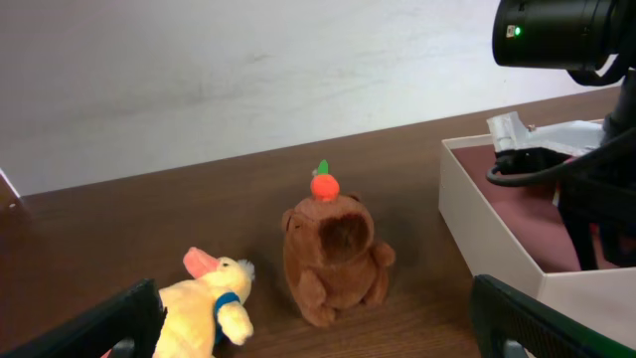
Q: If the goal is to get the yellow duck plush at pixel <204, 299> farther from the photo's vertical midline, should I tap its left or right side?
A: right
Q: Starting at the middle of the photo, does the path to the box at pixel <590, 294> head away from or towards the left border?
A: away from
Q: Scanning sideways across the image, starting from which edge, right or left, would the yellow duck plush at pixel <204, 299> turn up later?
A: right
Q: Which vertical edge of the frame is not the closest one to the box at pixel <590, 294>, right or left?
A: left
